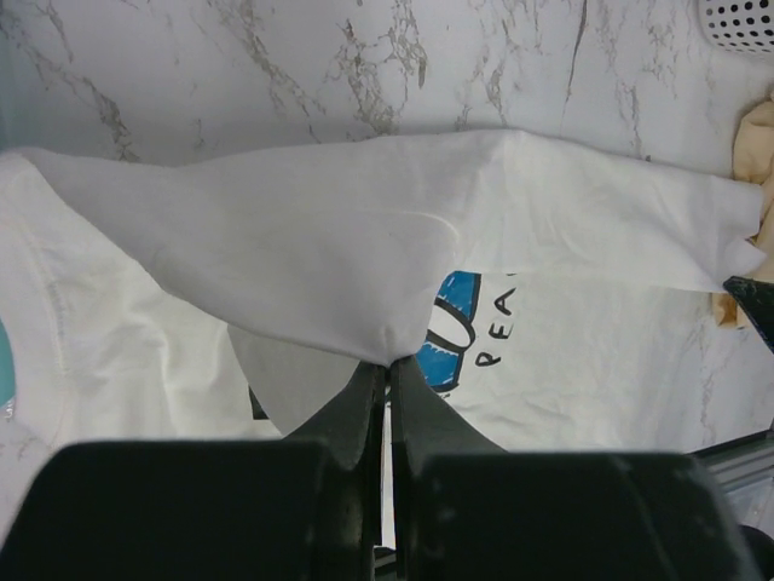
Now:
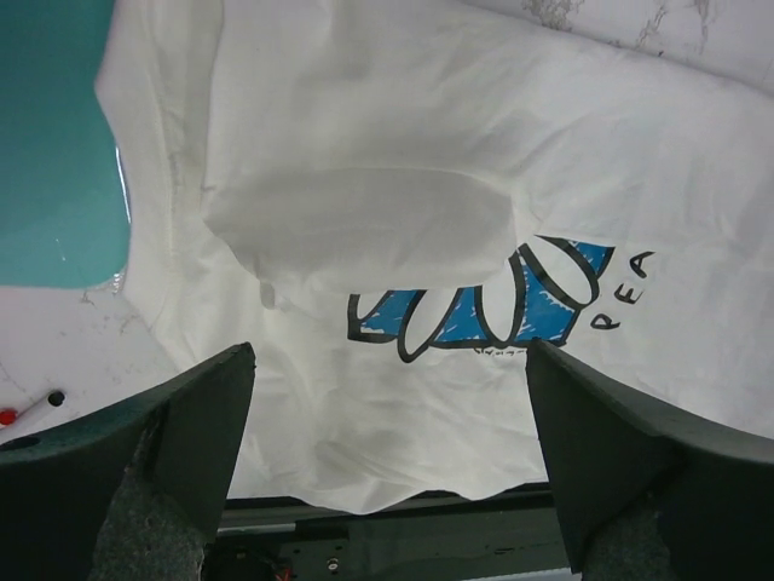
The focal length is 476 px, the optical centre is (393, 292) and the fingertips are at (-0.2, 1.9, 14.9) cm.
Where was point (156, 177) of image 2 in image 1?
[36, 310]
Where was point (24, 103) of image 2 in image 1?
out of view
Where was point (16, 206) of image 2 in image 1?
out of view
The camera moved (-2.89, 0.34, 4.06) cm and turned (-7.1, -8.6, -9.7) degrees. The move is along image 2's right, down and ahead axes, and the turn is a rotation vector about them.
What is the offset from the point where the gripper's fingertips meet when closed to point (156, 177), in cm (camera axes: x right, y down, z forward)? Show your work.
Match in image 1: (36, 310)
Lens distortion: small, but the shift is too small to rely on once the turn is undone
Depth by eye ~ 26.9 cm
Right of the camera ~ -13.6 cm
Down from the camera ~ -6.6 cm
From the fingertips = (right, down, depth) - fingertips = (-13.6, -6.6, 26.9) - (-0.2, 1.9, 14.9) = (-13.4, -8.5, 12.0) cm
Would the fingertips close on that exact spot? no
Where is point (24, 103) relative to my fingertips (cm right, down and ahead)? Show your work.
Match in image 1: out of view, so can't triangulate
Depth by eye ~ 21.9 cm
Right of the camera ~ -17.2 cm
Down from the camera ~ -8.8 cm
From the fingertips = (right, down, depth) - fingertips = (-17.2, -8.8, 21.9) - (-0.2, 1.9, 14.9) = (-17.0, -10.7, 7.0) cm
Would the fingertips close on that exact spot? no
